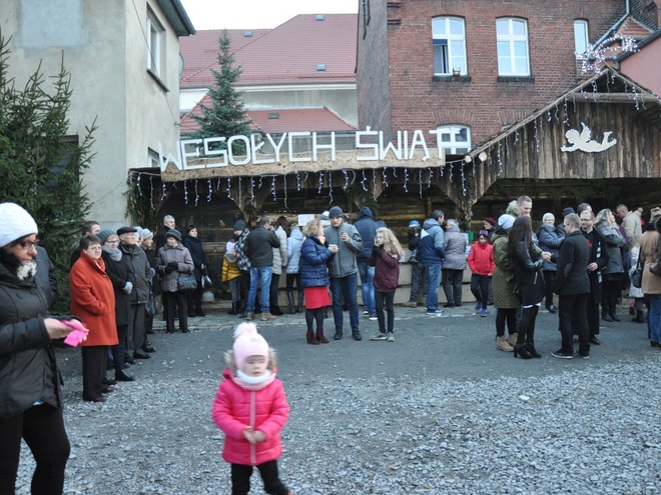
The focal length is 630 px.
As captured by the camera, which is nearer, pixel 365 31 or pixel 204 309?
pixel 204 309

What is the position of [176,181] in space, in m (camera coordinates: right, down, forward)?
(-3.46, -1.49, 14.14)

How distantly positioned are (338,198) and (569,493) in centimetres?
1236

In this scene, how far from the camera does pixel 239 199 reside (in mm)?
14390

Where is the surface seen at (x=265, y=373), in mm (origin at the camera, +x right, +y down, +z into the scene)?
(-375, 733, 3639)

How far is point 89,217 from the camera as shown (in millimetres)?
13247

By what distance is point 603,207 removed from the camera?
17.4m

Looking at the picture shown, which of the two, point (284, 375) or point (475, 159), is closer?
point (284, 375)

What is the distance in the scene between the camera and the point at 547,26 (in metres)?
21.4

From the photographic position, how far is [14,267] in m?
3.36

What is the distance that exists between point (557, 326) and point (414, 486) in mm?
6991

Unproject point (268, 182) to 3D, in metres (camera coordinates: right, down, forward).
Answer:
(-1.43, -1.51, 14.56)

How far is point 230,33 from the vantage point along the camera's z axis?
44589 mm

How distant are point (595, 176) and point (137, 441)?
43.5ft

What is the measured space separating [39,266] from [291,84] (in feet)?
104

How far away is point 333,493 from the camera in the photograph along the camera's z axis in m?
4.33

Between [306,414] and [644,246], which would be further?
[644,246]

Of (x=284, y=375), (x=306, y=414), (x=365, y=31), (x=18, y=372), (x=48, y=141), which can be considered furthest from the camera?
(x=365, y=31)

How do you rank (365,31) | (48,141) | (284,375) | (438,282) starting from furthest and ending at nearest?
(365,31) > (438,282) > (48,141) > (284,375)

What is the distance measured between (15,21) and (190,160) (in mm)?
4620

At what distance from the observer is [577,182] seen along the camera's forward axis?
17.3m

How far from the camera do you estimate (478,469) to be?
15.3 feet

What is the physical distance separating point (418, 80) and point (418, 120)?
1360 millimetres
